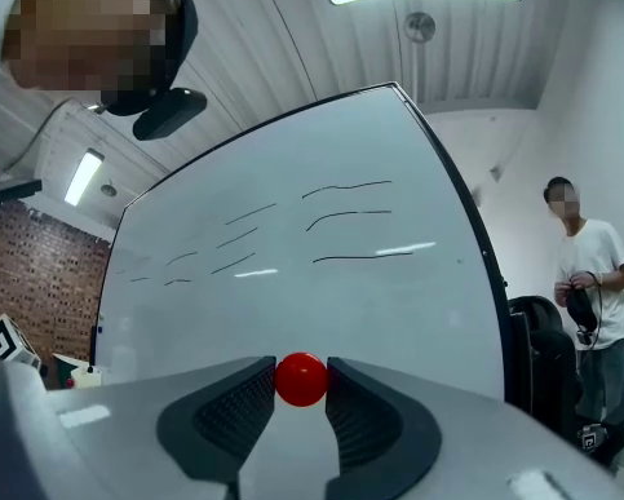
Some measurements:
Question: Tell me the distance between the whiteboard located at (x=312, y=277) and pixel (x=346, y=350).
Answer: approximately 11.6 cm

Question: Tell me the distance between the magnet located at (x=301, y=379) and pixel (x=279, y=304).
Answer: approximately 20.4 cm

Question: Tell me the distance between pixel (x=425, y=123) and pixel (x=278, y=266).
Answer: approximately 40.0 cm

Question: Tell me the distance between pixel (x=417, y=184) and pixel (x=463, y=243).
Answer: approximately 11.7 cm

